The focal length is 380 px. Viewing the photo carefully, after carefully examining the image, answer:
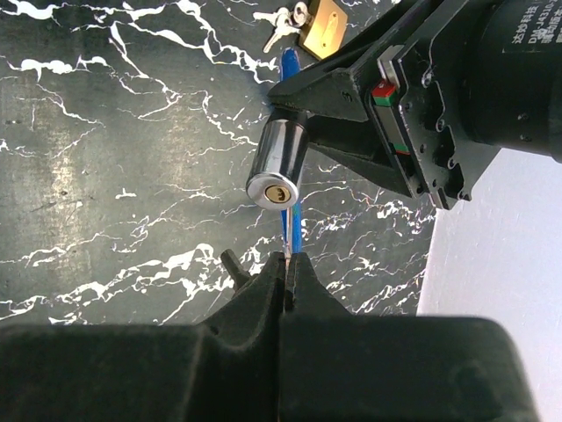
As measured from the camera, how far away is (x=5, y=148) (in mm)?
262

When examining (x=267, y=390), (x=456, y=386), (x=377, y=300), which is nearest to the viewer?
(x=456, y=386)

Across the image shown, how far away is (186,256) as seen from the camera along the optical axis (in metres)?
0.372

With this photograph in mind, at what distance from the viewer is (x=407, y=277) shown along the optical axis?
0.695 m

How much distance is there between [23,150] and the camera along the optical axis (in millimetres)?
269

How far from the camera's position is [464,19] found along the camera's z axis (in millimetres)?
128

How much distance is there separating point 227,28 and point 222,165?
4.80 inches

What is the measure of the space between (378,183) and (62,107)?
228 millimetres

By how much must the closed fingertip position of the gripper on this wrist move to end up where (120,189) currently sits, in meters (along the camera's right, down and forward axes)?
(-0.132, -0.036, 0.167)

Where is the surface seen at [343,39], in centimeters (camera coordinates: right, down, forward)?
(7.3, -19.8, 43.5)

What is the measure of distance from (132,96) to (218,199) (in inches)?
4.75

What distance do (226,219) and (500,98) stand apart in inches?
11.81

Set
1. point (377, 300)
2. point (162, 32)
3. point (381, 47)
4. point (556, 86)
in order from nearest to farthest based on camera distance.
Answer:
1. point (556, 86)
2. point (381, 47)
3. point (162, 32)
4. point (377, 300)

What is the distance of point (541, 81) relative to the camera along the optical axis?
0.114m

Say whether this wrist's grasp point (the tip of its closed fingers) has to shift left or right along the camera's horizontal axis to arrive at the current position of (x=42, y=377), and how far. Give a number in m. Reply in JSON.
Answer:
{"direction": "left", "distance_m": 0.022}

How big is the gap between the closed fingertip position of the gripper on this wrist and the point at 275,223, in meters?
0.289

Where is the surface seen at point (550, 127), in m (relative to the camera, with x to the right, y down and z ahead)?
(0.087, -0.027, 0.116)

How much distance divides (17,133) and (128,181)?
8.0 cm

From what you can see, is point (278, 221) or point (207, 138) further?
point (278, 221)

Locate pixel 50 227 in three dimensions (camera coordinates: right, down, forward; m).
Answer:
(-0.169, 0.012, 0.291)

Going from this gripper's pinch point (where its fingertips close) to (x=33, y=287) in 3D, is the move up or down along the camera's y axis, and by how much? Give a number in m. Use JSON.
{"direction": "down", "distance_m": 0.037}

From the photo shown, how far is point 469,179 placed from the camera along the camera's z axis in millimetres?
162

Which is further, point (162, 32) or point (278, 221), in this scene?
point (278, 221)

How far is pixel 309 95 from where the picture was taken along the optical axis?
6.70 inches

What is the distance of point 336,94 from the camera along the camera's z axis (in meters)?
0.153

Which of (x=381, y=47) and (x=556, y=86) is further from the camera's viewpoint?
(x=381, y=47)

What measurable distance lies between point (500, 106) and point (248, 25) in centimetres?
28.2
